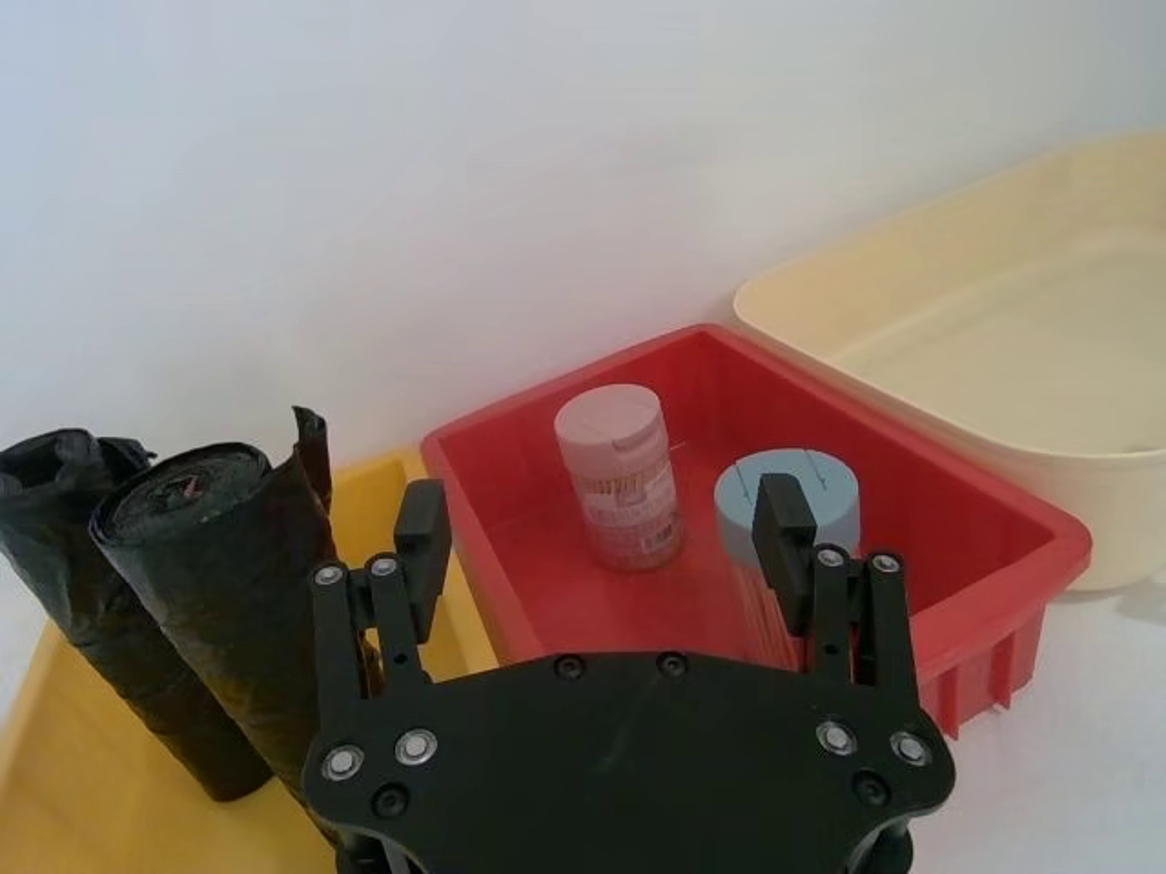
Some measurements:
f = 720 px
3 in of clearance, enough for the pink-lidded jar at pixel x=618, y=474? yes
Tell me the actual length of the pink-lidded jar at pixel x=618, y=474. 3.8 in
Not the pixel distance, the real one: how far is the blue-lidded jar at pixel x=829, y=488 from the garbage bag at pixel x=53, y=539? 10.4 in
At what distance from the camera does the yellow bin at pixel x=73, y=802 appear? 11.0 in
